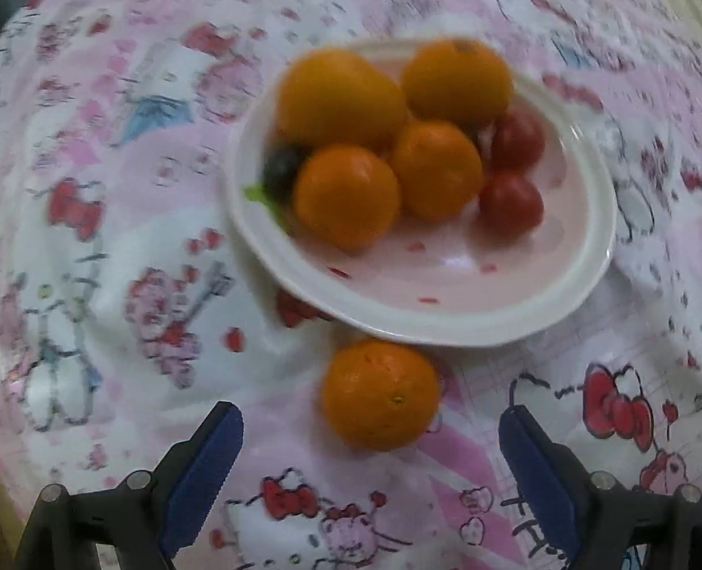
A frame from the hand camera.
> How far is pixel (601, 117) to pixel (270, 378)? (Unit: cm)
about 26.0 cm
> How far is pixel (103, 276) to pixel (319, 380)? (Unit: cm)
about 11.5 cm
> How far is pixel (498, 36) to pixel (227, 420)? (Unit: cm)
about 30.7 cm
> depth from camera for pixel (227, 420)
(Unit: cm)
about 9.6 cm
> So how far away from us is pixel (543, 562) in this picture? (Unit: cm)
about 10.1 cm
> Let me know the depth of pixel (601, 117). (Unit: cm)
about 17.6 cm
